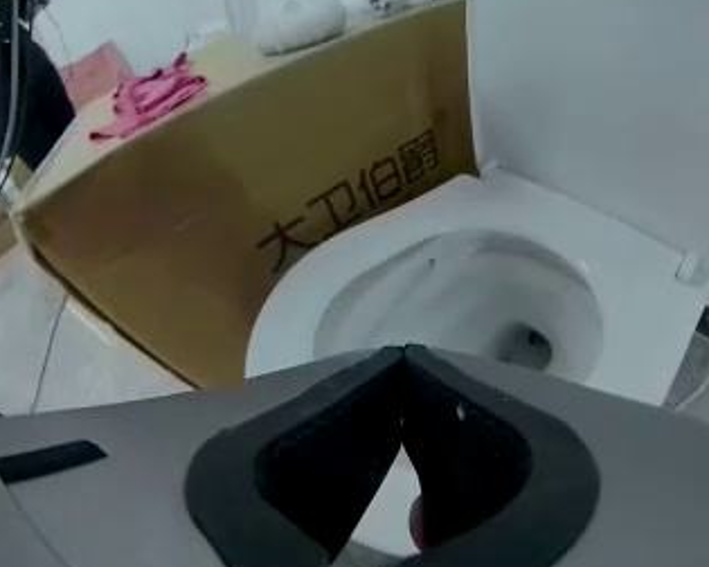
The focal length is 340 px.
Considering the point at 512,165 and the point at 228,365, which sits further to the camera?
the point at 228,365

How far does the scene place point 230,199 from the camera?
1.332 ft

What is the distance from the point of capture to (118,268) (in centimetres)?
38.0

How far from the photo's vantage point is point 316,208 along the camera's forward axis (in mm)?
485

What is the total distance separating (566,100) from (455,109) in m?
0.25

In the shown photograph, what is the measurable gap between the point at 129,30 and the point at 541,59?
324.6cm

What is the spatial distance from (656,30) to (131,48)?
3376 millimetres

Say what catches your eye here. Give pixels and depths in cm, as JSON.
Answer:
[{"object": "lid", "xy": [635, 14], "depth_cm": 17.1}]

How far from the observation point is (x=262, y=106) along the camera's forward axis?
355 mm

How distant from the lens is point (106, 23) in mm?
1966

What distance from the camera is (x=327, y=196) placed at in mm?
483

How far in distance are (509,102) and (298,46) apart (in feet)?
1.00

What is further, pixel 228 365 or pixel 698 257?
pixel 228 365

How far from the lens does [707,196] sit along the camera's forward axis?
21.5cm

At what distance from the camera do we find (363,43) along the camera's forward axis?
0.36 meters

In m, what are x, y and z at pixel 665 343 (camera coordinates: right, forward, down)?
(0.264, 0.235, 0.070)

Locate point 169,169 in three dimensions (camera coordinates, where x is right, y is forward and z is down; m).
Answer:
(-0.208, 0.345, -0.116)
